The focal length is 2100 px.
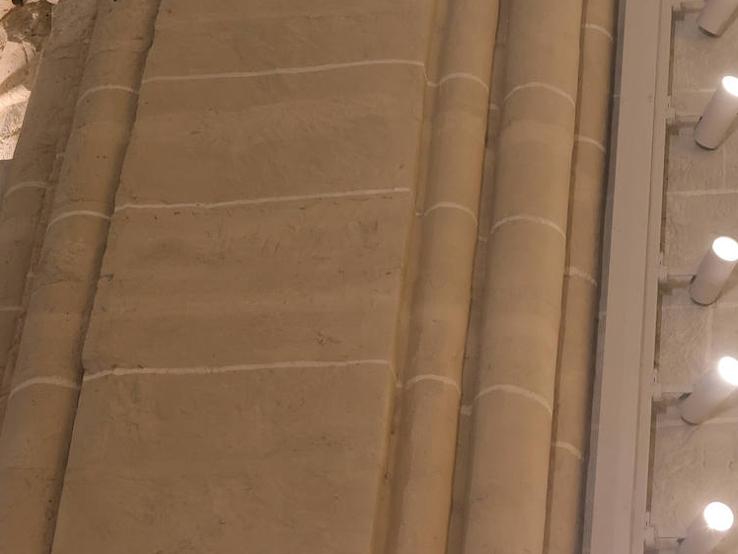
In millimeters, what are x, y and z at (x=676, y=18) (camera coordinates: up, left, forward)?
(749, -891, 6055)

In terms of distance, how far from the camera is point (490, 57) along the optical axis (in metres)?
5.72

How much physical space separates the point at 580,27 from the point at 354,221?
98 centimetres

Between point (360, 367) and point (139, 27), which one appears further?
point (139, 27)

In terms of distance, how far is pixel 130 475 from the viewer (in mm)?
5070

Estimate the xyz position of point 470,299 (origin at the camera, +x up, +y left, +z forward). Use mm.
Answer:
(-57, -255, 5290)

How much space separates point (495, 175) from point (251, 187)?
640 mm

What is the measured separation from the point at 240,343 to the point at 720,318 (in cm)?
124

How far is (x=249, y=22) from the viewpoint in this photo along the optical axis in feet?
19.1

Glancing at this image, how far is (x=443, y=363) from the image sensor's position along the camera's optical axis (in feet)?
16.7

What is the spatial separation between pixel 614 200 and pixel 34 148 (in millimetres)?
1702

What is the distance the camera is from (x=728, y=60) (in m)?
5.91

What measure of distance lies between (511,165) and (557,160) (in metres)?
0.12

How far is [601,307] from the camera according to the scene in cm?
542

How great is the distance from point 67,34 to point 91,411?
160 cm

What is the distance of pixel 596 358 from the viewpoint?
532 centimetres

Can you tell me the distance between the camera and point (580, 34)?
5.84 metres

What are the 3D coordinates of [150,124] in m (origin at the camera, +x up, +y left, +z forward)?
(0.41, 0.59, 5.67)

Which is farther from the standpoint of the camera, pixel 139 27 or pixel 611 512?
pixel 139 27

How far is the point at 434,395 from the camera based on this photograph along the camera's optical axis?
5041 mm
